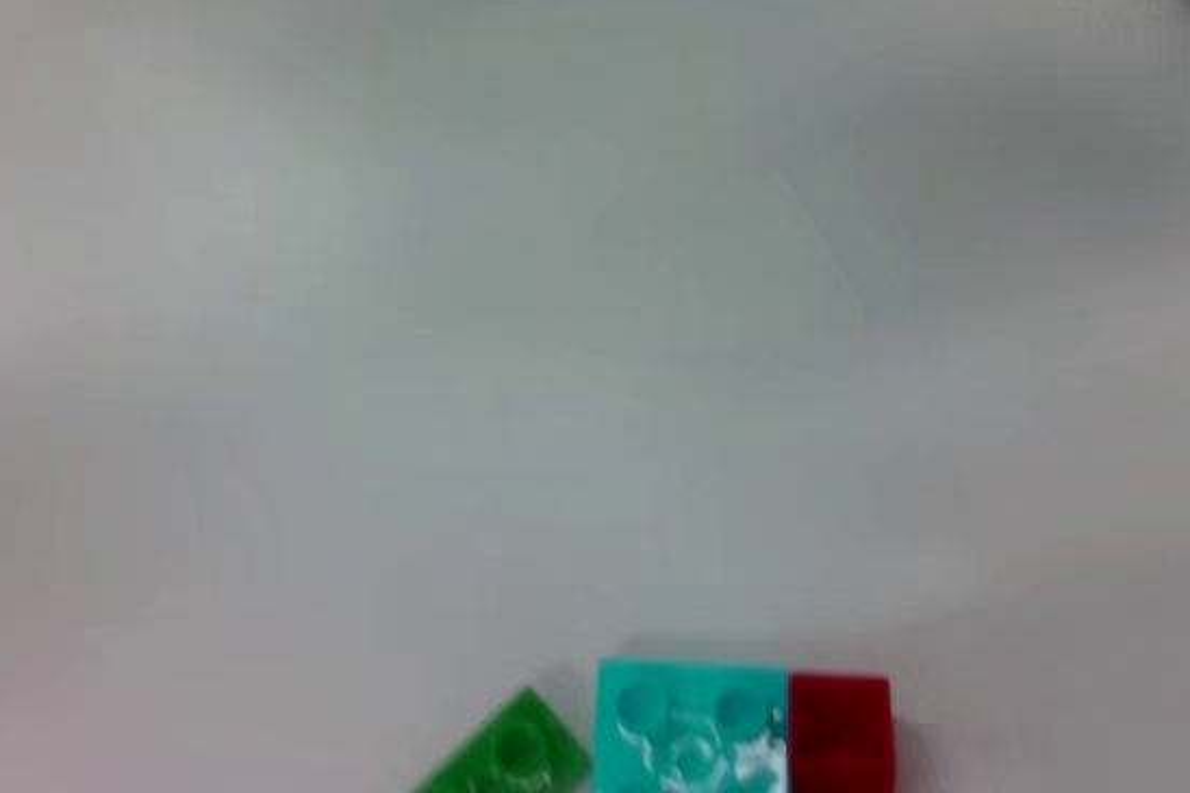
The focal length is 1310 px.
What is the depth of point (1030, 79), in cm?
26.6
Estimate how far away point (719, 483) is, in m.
0.238
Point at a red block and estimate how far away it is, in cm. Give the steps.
Pixel: (843, 731)
Endpoints: (791, 732), (895, 732)
Apparent size = 895 − 791 = 104 px
Real size ≈ 1.6 cm
Depth = focal length × real size ÷ apparent size = 1310 × 1.6 ÷ 104 = 20.2 cm
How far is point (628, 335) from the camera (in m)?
0.257
